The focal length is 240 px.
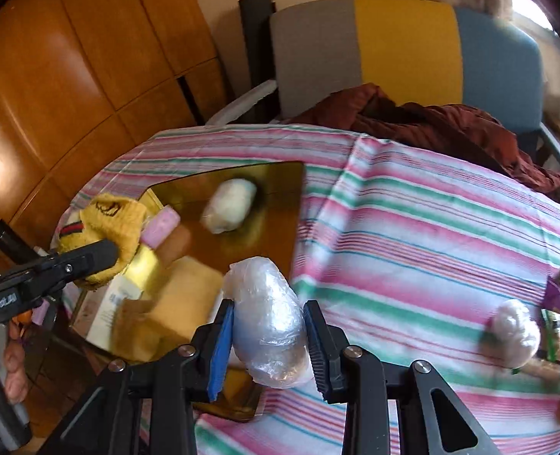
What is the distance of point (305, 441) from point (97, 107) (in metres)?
1.158

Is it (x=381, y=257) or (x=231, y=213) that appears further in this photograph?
(x=231, y=213)

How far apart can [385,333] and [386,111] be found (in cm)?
48.9

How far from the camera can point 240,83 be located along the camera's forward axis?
50.23 inches

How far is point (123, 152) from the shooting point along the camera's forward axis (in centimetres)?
84.5

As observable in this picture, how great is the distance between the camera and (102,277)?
0.122 m

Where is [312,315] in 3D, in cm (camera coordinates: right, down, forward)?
(1.5, 4.0, 10.2)

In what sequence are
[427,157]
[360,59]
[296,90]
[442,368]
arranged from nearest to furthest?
[442,368]
[427,157]
[360,59]
[296,90]

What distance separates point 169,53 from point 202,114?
42.0 cm

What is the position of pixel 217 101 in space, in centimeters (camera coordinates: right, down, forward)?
(-36.4, -76.2, 123.7)

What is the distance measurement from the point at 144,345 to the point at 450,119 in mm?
632

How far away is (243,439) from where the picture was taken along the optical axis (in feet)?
0.453

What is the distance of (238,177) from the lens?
12.81 inches

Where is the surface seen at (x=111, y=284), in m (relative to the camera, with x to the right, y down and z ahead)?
(-0.198, 0.065, 0.222)

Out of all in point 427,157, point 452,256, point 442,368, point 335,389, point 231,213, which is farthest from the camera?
point 427,157

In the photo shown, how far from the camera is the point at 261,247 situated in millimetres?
277

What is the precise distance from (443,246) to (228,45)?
149.3 centimetres

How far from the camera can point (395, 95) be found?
0.697 m

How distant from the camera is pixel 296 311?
108 millimetres

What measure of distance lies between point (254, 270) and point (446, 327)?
7.51 inches

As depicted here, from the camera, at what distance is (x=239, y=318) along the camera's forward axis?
0.345ft

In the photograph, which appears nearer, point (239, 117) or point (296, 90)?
point (239, 117)

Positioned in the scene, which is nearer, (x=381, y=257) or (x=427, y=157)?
(x=381, y=257)
